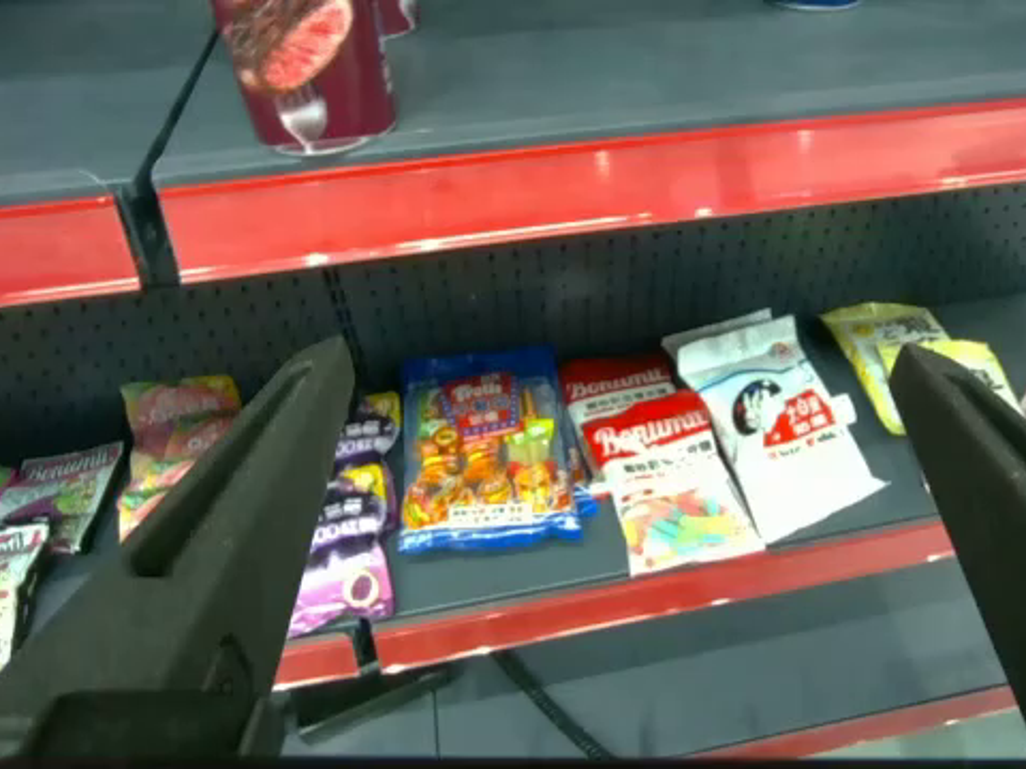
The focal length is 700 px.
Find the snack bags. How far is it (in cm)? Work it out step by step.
Location: (490, 436)
Endpoints: (405, 454), (573, 447)
Size in the image = √((573 - 405)² + (454 - 447)²) = 168 px
Real size ≈ 16.3 cm
Distance = focal length × real size / size in the image = 700 × 16.3 / 168 = 67.9 cm
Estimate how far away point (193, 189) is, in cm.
29.8
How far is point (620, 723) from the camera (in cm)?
92.9
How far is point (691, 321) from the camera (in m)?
0.809
